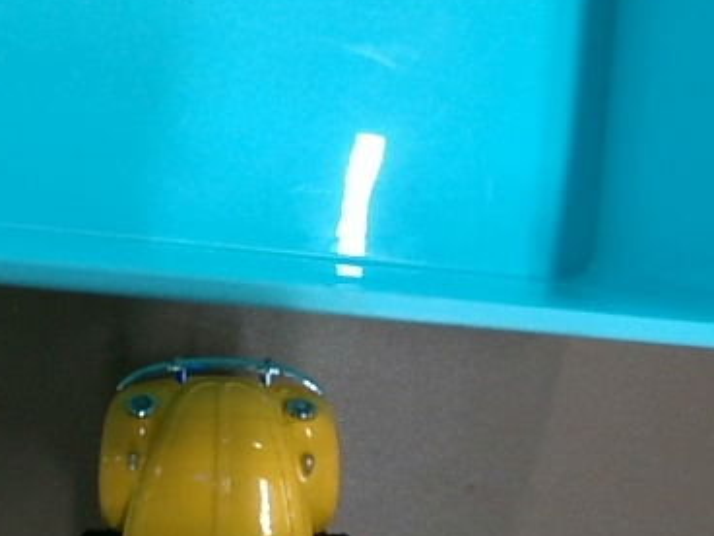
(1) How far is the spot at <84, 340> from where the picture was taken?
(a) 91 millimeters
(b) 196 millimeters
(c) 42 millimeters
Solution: (b)
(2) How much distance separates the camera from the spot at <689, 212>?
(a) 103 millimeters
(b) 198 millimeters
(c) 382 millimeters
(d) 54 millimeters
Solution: (b)
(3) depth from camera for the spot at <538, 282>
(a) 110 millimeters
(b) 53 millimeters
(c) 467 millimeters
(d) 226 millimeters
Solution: (d)
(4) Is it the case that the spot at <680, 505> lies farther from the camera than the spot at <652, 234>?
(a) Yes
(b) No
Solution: (a)
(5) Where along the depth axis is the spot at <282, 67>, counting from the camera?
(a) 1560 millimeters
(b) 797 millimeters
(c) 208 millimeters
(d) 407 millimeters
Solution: (c)
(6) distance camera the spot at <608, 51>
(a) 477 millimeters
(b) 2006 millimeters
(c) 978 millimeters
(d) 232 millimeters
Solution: (d)
